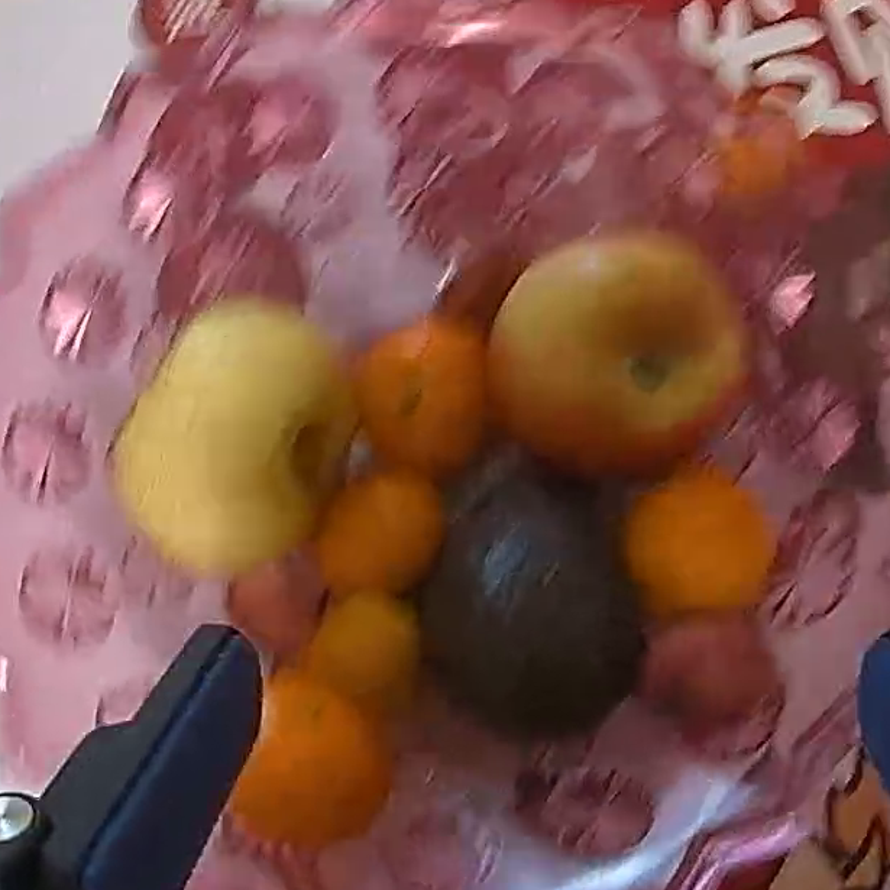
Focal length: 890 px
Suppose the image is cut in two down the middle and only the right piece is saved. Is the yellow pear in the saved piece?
no
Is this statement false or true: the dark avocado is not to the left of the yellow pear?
true
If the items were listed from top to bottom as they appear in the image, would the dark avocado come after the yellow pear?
yes
